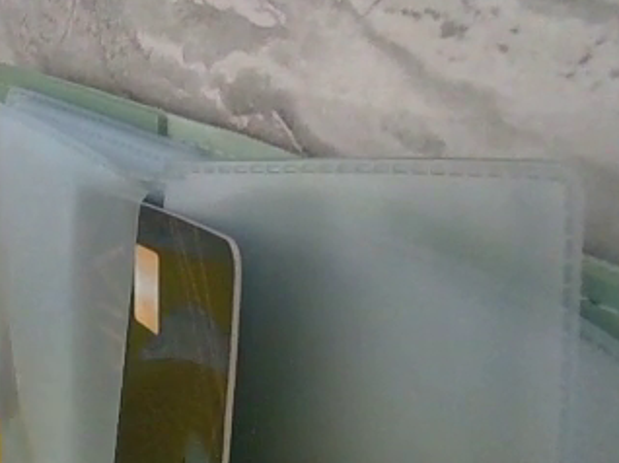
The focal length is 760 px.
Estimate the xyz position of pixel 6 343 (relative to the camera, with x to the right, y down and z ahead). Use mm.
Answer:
(-67, 25, 162)

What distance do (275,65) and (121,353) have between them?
0.056 meters

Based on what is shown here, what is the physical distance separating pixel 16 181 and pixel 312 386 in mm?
91

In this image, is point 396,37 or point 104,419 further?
point 104,419

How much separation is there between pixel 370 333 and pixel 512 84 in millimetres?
31

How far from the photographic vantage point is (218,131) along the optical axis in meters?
0.110

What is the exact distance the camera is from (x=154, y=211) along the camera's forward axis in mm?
107

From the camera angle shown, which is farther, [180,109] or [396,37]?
[180,109]

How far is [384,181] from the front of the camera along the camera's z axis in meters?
0.087

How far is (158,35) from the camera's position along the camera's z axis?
0.120 metres

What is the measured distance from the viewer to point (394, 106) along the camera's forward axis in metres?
0.089

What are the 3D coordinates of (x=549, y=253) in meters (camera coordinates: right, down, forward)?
(0.022, 0.002, 0.075)

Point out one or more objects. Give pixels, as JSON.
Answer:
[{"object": "clear sleeves", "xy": [396, 329]}]

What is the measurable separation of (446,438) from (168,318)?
39mm

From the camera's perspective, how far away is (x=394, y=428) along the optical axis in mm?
86

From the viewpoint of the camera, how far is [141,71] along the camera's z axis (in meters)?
0.124

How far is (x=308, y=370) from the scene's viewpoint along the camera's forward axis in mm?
94
